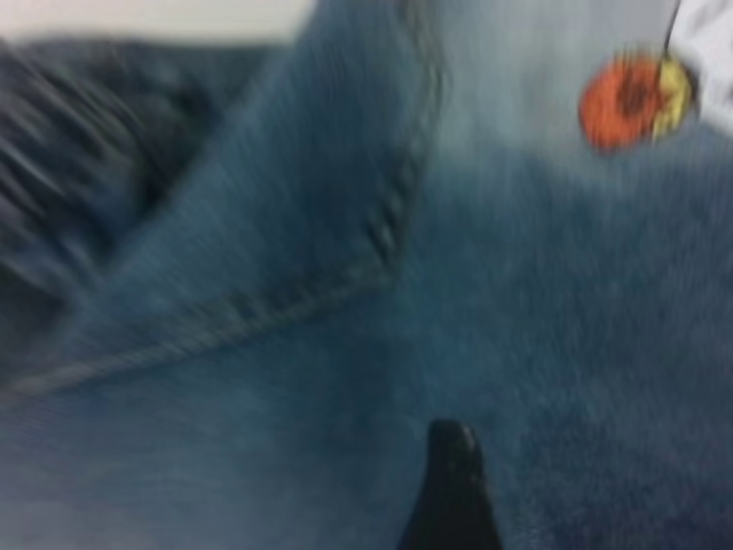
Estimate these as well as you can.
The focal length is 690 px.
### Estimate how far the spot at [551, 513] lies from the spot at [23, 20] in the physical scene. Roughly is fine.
Around 38 cm, point to point.

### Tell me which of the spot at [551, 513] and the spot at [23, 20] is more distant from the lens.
The spot at [23, 20] is the farther one.

